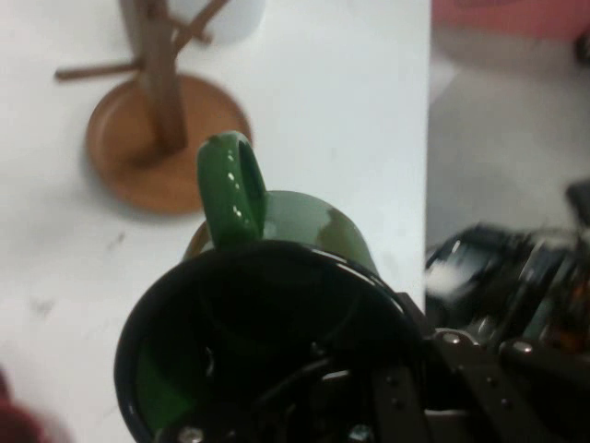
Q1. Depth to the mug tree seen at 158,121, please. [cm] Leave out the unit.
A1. 47.3

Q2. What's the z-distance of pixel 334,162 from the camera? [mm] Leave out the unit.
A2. 538

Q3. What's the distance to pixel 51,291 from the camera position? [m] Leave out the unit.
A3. 0.461

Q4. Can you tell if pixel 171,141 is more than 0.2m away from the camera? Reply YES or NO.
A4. YES

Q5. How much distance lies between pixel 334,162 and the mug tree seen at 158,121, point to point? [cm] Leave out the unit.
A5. 16.9

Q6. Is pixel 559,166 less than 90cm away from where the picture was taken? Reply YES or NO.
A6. NO

